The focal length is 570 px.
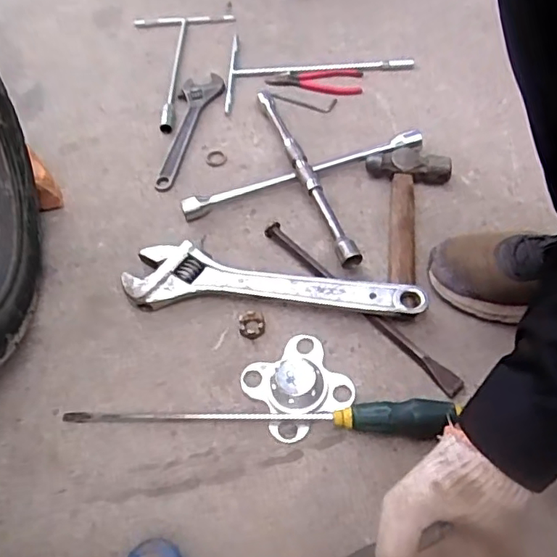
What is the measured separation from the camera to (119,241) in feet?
2.45

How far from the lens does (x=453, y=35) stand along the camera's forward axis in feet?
3.06

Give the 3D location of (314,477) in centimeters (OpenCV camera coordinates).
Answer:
(3.6, 20.0, 57.7)

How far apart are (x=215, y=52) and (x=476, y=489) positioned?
79.2 cm

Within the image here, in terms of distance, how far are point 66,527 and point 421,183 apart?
57.7cm

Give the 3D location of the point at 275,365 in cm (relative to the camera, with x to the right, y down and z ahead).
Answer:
(-0.4, 9.5, 62.7)

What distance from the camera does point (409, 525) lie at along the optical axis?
0.37 m

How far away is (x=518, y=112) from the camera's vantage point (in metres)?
0.83

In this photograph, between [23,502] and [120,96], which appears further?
[120,96]

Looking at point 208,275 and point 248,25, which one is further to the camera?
point 248,25

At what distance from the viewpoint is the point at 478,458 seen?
1.278 feet

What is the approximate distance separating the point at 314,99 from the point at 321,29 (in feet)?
0.58

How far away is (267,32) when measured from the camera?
38.28 inches

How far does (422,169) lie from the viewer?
75.4 centimetres

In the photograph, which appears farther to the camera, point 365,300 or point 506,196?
point 506,196

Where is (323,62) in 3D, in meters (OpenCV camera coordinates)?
(0.071, -0.342, 0.911)

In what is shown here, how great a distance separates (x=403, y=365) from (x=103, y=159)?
0.51 metres

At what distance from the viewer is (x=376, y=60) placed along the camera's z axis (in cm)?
90.9

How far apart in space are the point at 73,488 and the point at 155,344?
17.3cm

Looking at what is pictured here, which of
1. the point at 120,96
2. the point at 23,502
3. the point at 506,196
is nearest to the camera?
the point at 23,502

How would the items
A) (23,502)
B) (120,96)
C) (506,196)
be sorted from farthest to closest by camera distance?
(120,96) > (506,196) > (23,502)

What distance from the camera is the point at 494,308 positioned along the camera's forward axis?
0.63 meters

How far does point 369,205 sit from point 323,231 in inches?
2.97
